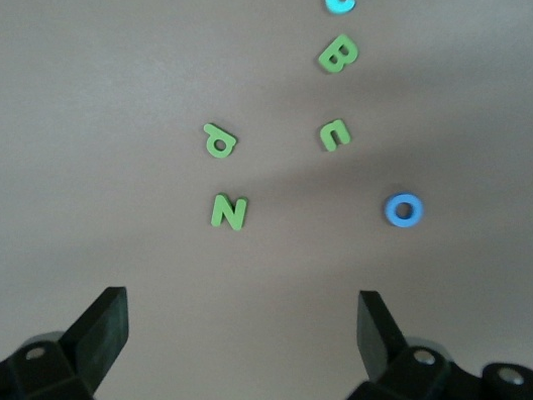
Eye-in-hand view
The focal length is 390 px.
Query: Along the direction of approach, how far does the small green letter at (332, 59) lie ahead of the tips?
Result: About 0.201 meters along the axis.
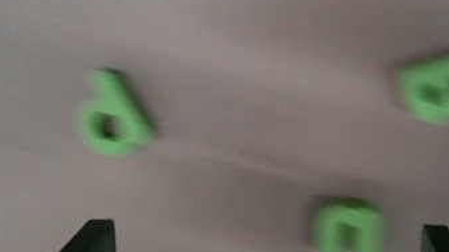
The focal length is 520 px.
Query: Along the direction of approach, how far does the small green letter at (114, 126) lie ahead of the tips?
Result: About 0.052 meters along the axis.
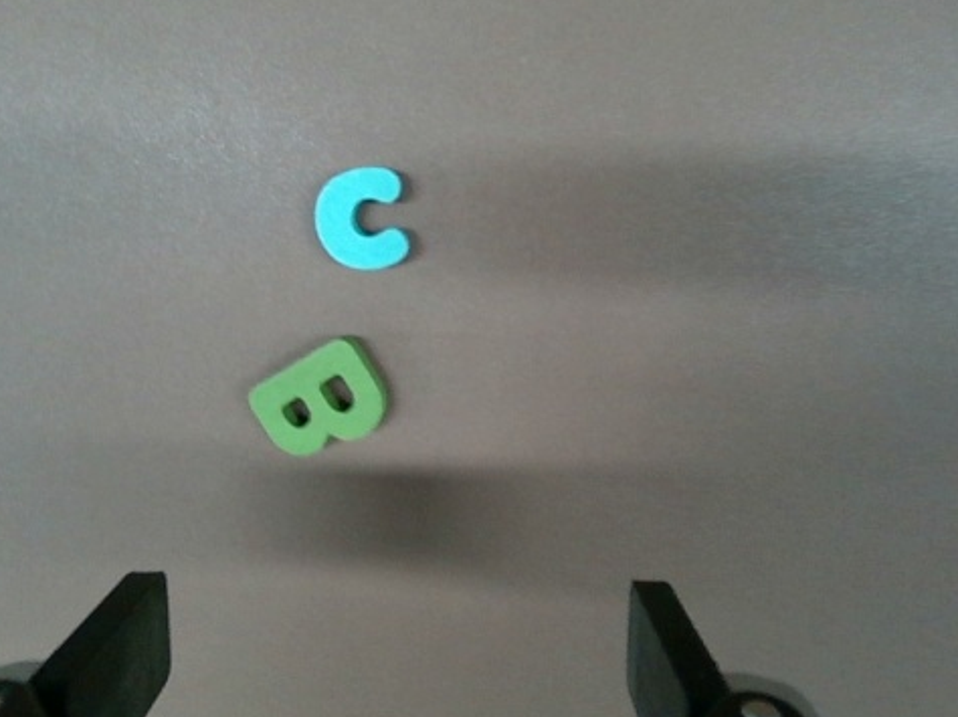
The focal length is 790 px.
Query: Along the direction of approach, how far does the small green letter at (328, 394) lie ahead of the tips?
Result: About 0.041 meters along the axis.
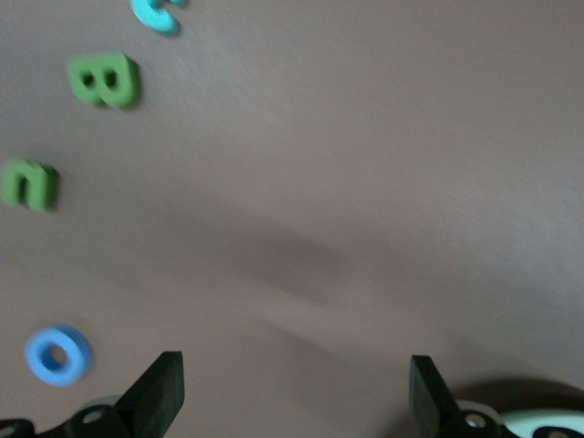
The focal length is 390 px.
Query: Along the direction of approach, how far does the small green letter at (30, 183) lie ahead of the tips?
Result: About 0.049 meters along the axis.
